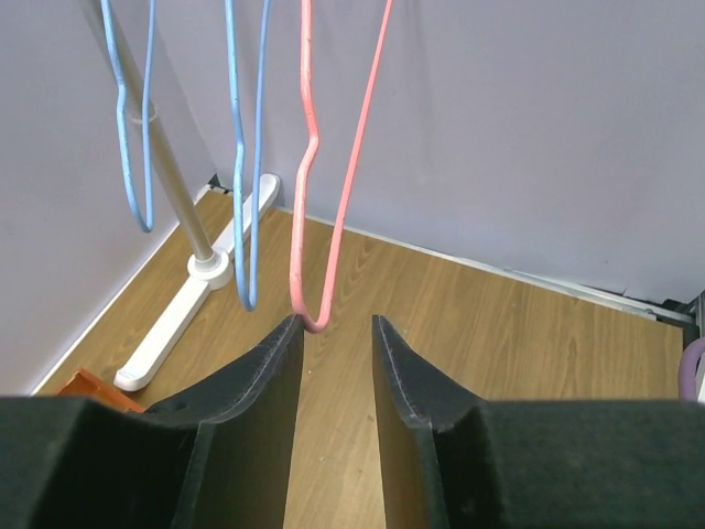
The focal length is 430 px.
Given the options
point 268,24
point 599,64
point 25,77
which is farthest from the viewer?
point 268,24

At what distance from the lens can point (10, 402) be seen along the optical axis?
0.034 meters

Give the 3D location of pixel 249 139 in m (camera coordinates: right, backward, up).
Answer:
(-0.159, -0.647, 0.196)

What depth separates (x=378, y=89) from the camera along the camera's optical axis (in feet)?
1.642

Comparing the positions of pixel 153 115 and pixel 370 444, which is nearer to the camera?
pixel 153 115

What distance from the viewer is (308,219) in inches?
26.14

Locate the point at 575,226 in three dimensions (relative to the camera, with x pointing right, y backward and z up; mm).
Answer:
(282, -548, 55)

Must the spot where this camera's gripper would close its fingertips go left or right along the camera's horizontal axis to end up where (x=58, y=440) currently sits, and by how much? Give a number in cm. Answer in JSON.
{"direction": "left", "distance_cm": 1.6}

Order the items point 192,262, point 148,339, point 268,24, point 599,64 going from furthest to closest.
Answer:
point 192,262
point 148,339
point 268,24
point 599,64

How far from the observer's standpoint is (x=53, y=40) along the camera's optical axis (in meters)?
0.437

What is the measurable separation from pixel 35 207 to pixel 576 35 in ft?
1.883

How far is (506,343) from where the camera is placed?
0.528m

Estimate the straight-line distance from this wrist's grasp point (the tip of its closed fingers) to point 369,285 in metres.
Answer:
0.438

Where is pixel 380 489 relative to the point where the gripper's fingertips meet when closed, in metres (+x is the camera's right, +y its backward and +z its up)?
(0.032, -0.291, -0.207)

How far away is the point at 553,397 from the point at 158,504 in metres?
0.517

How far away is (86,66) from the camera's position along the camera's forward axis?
47.6cm

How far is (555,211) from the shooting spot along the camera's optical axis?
1.773ft

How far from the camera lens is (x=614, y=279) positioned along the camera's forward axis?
0.595 metres

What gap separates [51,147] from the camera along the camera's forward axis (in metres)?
0.465

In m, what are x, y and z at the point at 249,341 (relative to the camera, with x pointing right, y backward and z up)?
(-0.134, -0.546, -0.090)

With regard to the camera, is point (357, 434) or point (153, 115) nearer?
point (153, 115)

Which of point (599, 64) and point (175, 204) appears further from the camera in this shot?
point (175, 204)

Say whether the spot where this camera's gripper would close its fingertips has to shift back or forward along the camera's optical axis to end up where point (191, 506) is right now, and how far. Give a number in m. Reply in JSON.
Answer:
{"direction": "back", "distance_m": 0.093}

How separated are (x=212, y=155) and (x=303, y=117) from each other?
0.220 m

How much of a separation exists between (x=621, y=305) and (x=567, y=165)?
0.229 m

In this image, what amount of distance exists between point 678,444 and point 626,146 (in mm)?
506

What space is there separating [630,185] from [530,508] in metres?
0.548
